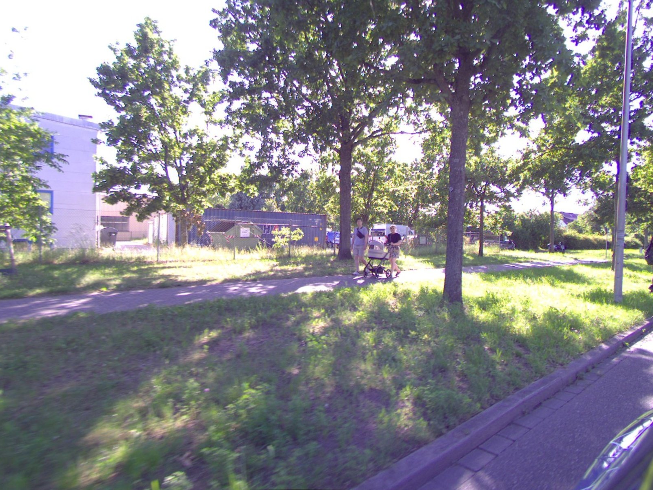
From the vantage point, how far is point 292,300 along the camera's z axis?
7.43m

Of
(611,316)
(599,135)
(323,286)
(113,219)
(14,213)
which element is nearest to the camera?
(611,316)

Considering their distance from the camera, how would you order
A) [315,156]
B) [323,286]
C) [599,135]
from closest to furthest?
[323,286] → [599,135] → [315,156]

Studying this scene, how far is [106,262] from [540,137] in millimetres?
15800

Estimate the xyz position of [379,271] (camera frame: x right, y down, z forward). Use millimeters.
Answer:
(1570, 772, 12365)

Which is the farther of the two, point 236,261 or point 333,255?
point 333,255

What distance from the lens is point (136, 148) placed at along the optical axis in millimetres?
14640

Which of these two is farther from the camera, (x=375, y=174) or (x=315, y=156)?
(x=375, y=174)

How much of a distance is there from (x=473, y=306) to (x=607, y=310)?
88.8 inches

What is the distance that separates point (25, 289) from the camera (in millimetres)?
7549

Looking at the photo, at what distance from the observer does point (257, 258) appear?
57.5 ft

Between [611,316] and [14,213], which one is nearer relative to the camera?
[611,316]

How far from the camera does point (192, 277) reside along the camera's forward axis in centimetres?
1042

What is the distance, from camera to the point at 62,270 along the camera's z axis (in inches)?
383

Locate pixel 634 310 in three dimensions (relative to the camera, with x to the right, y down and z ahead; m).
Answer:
(5.57, 1.14, 7.81)

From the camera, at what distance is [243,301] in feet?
22.9

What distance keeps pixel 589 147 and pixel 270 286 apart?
12219 mm

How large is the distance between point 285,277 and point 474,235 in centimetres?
2325

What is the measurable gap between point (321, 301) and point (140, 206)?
934 centimetres

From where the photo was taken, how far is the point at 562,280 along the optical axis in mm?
12911

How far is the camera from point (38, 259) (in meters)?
11.9

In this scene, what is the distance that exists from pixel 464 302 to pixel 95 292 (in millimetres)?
7266

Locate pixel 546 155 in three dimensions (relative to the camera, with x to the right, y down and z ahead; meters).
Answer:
(9.12, -3.58, 17.59)
